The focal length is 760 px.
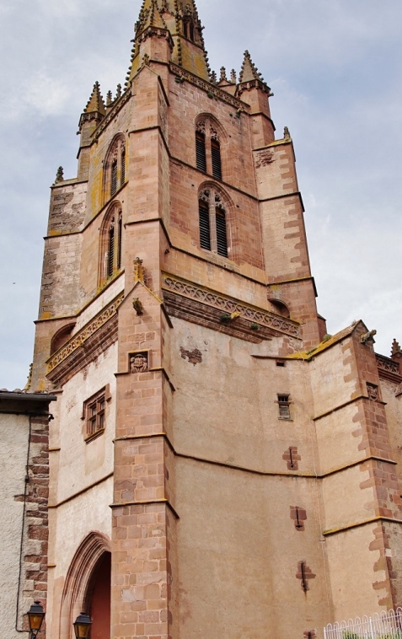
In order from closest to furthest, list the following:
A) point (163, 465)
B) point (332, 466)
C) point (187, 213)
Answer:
point (163, 465) → point (332, 466) → point (187, 213)

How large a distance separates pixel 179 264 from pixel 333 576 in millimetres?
9387

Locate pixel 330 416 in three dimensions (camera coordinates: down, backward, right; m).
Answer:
(2.61, -20.24, 3.48)

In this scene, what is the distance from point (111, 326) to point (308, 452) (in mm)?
6216

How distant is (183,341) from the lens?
19.6 m

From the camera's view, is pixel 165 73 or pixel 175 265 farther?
pixel 165 73

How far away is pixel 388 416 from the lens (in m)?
24.5

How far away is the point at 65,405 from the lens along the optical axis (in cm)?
2134

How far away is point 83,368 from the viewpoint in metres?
21.0

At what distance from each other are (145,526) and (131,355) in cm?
408

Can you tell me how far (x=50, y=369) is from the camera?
2288 centimetres

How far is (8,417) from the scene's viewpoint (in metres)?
10.6

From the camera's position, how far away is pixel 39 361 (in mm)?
23452

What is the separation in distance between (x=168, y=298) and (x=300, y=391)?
464 cm

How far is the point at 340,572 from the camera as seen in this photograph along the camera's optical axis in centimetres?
1816

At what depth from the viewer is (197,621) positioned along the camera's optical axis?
15.9m

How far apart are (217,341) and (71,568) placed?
685 centimetres

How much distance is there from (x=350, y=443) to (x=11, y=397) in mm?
11194

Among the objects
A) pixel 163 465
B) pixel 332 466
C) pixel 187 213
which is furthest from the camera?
pixel 187 213

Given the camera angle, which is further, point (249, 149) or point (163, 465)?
point (249, 149)

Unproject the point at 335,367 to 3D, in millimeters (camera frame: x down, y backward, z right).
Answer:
(1309, -20770, 3681)

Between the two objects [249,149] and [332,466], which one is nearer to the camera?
[332,466]

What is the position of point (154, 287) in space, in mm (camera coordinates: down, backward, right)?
(-793, -19179, -1166)
